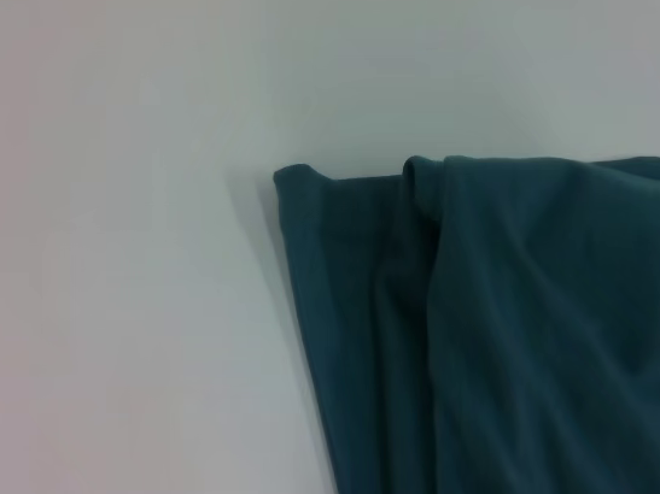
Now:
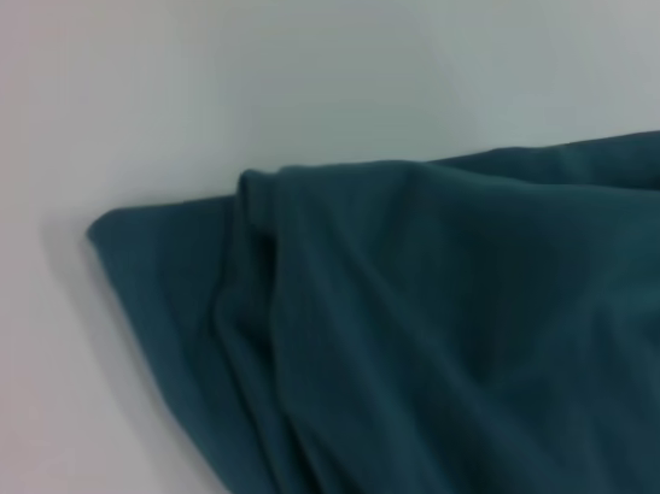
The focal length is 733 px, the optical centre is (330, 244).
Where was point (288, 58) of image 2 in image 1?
[443, 58]
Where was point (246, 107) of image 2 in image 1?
[405, 101]
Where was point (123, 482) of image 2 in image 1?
[300, 427]
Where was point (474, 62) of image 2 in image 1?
[617, 73]
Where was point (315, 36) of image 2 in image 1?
[467, 40]
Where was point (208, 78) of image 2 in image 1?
[371, 72]
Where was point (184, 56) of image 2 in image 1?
[350, 50]
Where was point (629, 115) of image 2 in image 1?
out of view
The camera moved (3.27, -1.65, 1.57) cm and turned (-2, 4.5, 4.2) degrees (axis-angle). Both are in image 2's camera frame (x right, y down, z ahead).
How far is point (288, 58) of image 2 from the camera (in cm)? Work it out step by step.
In image 1: (443, 58)
Lens distortion: small
Without the rotation = (443, 58) rotated by (2, -4.5, -4.2) degrees = (371, 26)
Disparity in x = 371 − 288 = 83 px
Pixels from centre = 371 − 330 = 41 px
Depth = (focal length × move right − pixels from centre × move ahead) ÷ disparity = (733 × 3.27 − 41 × 1.57) ÷ 83 = (2396.91 − 64.37) ÷ 83 = 2332.54 ÷ 83 = 28.1 cm
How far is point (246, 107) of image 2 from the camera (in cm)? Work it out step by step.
In image 1: (405, 101)
Lens distortion: small
Without the rotation = (405, 101) rotated by (2, -4.5, -4.2) degrees = (336, 72)
Disparity in x = 336 − 246 = 90 px
Pixels from centre = 336 − 330 = 6 px
Depth = (focal length × move right − pixels from centre × move ahead) ÷ disparity = (733 × 3.27 − 6 × 1.57) ÷ 90 = (2396.91 − 9.42) ÷ 90 = 2387.49 ÷ 90 = 26.5 cm
